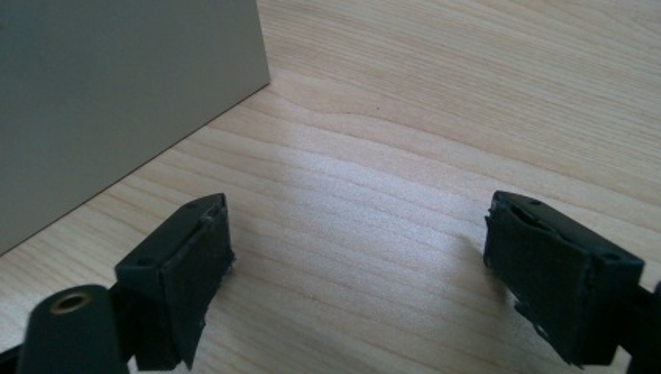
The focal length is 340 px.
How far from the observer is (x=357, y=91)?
0.453ft

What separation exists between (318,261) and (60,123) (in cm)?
8.2

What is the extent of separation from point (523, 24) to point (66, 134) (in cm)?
18.9

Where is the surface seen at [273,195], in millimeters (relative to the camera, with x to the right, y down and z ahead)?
(-19, 3, 115)

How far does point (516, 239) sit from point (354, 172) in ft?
0.188

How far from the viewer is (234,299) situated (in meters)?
0.098

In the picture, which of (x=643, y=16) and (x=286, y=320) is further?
(x=643, y=16)

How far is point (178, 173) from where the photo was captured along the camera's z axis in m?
0.119

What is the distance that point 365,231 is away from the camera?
10.8 cm

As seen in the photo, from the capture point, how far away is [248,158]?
4.81 inches

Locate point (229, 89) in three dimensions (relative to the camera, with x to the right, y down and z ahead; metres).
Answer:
(-0.037, -0.037, 0.127)

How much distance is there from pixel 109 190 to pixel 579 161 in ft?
0.544

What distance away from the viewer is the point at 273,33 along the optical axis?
0.155m

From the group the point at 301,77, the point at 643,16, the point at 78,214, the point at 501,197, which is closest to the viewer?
the point at 501,197

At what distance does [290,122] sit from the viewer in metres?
0.130

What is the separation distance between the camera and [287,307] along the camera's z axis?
0.097 meters

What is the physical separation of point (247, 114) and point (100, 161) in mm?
52

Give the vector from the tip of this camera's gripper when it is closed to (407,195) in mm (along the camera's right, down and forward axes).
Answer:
(17, -4, 2)

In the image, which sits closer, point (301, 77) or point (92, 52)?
point (92, 52)

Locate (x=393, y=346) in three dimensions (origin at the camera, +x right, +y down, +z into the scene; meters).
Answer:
(0.017, 0.043, 0.092)

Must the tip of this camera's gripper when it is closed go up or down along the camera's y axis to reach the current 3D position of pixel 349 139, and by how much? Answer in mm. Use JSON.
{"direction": "up", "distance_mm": 24}

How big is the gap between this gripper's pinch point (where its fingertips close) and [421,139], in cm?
3.8

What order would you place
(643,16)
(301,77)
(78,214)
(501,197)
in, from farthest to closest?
(643,16)
(301,77)
(78,214)
(501,197)

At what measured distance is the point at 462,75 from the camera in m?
0.143

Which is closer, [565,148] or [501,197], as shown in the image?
[501,197]

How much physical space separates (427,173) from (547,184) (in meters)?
0.041

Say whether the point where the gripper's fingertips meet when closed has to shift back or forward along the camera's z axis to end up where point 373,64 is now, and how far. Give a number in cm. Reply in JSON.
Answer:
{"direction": "forward", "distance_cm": 3.3}
